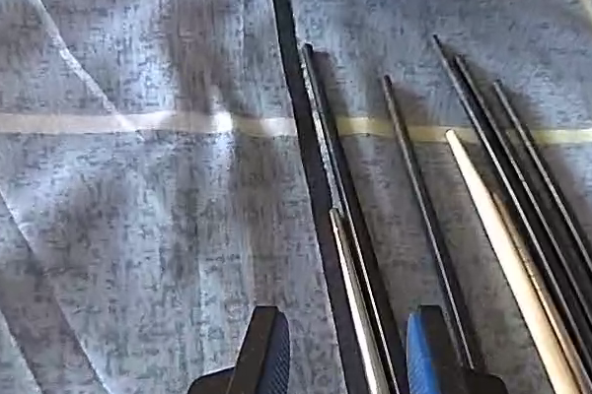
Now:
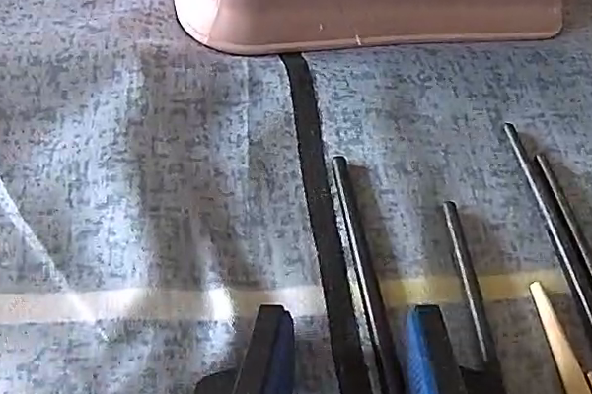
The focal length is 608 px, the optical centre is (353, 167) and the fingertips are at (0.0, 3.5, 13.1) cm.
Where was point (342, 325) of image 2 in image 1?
[309, 145]
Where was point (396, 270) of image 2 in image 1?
[347, 112]
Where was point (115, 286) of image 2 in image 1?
[151, 110]
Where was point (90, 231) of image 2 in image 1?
[133, 79]
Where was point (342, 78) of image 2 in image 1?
[311, 0]
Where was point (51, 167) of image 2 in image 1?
[105, 42]
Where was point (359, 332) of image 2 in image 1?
[321, 152]
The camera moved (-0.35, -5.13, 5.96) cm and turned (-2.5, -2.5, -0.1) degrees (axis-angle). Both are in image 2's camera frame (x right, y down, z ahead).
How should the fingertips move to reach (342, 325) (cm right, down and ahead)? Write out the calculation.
Same point in image 1: (309, 145)
Lens distortion: small
Without the rotation = (309, 145) rotated by (2.5, 2.5, 0.1) degrees = (336, 118)
Disparity in y = 118 - 325 = -207 px
Pixels from centre = 118 - 167 = -49 px
Depth = (focal length * move down - pixels from centre * move ahead) / disparity = (608 * (-5.13) - (-49) * 5.96) / (-207) = (-3119.04 - (-292.04)) / (-207) = -2827 / (-207) = 13.7 cm
Right of the camera = (x - centre x) * depth / focal length = (342 - 353) * 13.7 / 608 = -0.2 cm
Down from the camera = (y - centre y) * depth / focal length = (325 - 167) * 13.7 / 608 = 3.6 cm
From the fingertips = (right, down, depth) - fingertips = (-0.2, 3.6, 13.7) - (0.0, 3.5, 13.1) = (-0.2, 0.1, 0.6) cm
If I closed now, would that point be between the fingertips? maybe
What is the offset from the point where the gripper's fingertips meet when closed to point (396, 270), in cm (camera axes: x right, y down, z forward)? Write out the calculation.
Same point in image 1: (347, 112)
Lens distortion: small
Without the rotation = (347, 112) rotated by (2.5, 2.5, 0.1) degrees = (374, 85)
Disparity in y = 85 - 270 = -185 px
Pixels from centre = 85 - 167 = -82 px
Depth = (focal length * move down - pixels from centre * move ahead) / disparity = (608 * (-5.13) - (-82) * 5.96) / (-185) = (-3119.04 - (-488.72)) / (-185) = -2630.32 / (-185) = 14.2 cm
Right of the camera = (x - centre x) * depth / focal length = (396 - 353) * 14.2 / 608 = 1.0 cm
Down from the camera = (y - centre y) * depth / focal length = (270 - 167) * 14.2 / 608 = 2.4 cm
From the fingertips = (right, down, depth) - fingertips = (1.0, 2.4, 14.2) - (0.0, 3.5, 13.1) = (1.0, -1.1, 1.1) cm
If I closed now, would that point be between the fingertips? maybe
